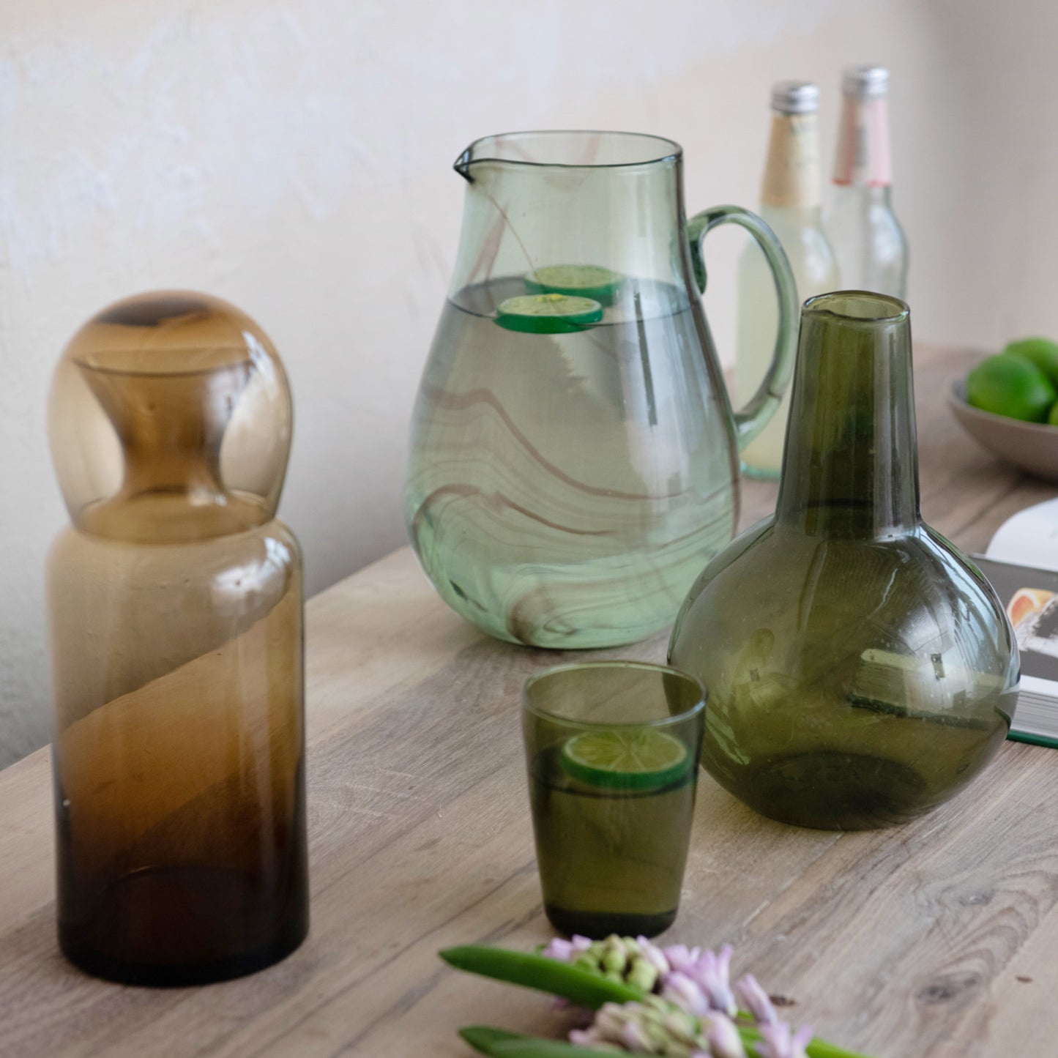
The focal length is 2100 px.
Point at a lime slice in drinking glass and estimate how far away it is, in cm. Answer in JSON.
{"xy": [625, 758], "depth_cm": 78.1}
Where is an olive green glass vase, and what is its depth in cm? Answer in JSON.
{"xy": [846, 608], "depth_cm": 85.9}
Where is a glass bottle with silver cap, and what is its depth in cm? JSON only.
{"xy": [798, 242], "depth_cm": 127.7}
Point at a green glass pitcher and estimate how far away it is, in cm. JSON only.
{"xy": [578, 395], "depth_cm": 97.5}
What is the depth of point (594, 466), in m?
0.98
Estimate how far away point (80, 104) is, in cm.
111.9
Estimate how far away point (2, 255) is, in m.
1.10
